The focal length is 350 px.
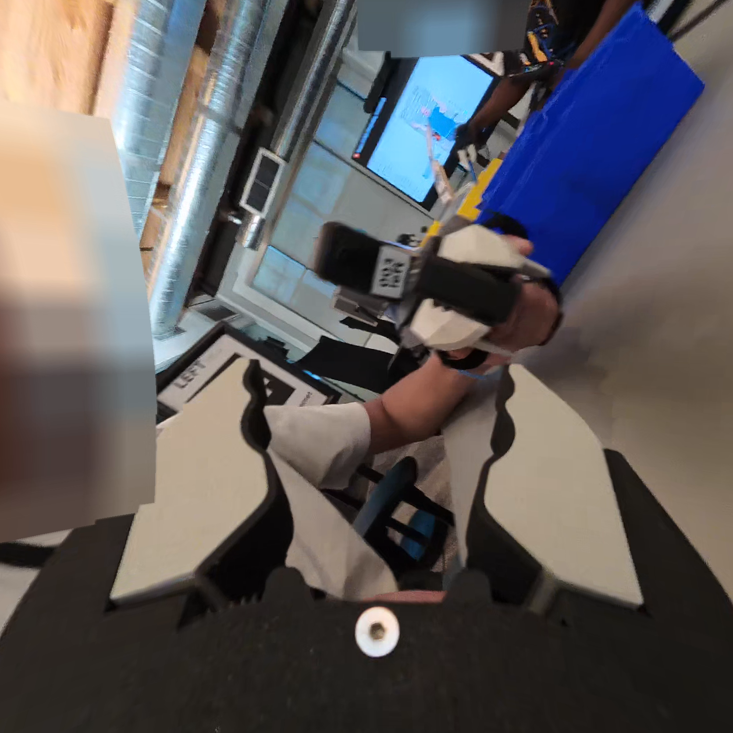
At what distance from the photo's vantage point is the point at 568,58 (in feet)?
3.209

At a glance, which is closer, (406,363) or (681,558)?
(681,558)

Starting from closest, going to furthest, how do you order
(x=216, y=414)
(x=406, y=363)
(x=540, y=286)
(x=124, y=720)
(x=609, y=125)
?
(x=124, y=720), (x=216, y=414), (x=540, y=286), (x=609, y=125), (x=406, y=363)

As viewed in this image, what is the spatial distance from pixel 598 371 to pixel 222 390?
25.9cm

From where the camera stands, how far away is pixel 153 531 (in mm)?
66

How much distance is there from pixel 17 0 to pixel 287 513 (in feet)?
11.529

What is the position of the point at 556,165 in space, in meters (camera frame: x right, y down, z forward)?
(0.190, -0.199, 0.358)

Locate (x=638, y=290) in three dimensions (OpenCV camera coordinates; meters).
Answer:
(0.206, -0.056, 0.263)

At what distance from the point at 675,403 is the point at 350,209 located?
5.388 m

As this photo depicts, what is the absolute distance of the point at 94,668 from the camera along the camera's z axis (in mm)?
47

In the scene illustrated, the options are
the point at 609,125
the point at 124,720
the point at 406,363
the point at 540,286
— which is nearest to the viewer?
the point at 124,720

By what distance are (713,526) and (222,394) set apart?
193mm

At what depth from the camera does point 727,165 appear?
0.252 meters

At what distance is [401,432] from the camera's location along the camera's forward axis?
0.514 meters

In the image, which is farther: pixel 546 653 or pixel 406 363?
pixel 406 363

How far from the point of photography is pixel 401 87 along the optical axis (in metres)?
3.441

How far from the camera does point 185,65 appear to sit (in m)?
2.591

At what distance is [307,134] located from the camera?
15.685ft

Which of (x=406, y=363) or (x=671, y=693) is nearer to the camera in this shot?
(x=671, y=693)

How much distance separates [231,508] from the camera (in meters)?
0.070

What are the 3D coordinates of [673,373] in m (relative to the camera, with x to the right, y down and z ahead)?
(0.173, 0.005, 0.192)

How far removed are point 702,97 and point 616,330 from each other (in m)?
0.273

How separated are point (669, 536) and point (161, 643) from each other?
88 mm
